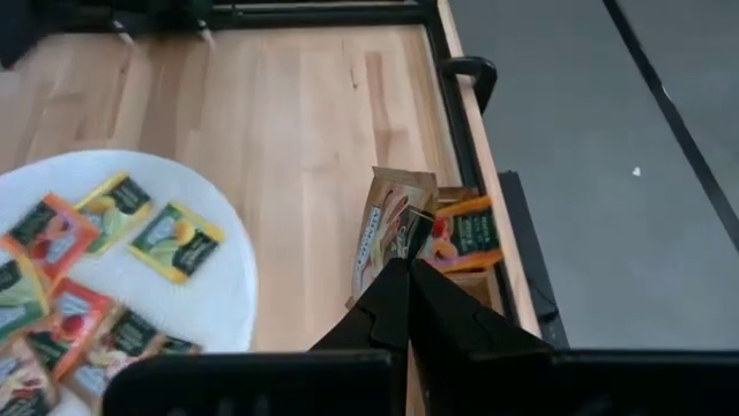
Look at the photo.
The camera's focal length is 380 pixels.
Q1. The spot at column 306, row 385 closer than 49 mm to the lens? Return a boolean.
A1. True

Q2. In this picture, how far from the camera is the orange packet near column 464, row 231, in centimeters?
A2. 35.7 cm

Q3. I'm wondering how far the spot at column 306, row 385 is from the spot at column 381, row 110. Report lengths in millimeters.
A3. 471 mm

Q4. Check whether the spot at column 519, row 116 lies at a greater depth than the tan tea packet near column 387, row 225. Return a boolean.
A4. True

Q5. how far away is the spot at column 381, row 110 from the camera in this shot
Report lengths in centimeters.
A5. 48.3 cm

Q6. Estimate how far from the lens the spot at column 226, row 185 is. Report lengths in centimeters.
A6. 42.2 cm

